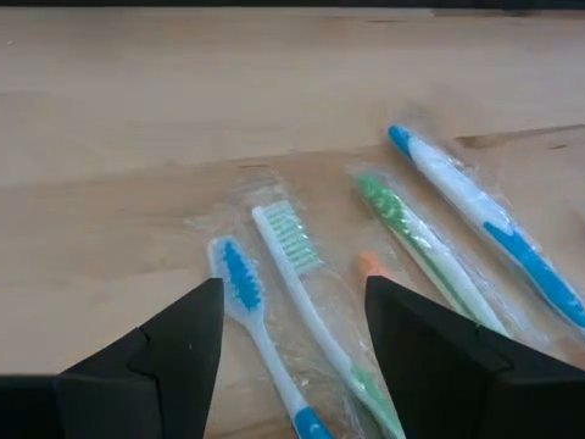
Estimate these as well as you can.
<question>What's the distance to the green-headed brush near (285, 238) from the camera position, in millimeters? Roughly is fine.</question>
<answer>162</answer>
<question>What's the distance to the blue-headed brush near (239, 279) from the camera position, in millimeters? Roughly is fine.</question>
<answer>146</answer>
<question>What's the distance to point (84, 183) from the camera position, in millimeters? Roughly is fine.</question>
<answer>150</answer>
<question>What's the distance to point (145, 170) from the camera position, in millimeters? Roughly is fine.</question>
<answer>159</answer>
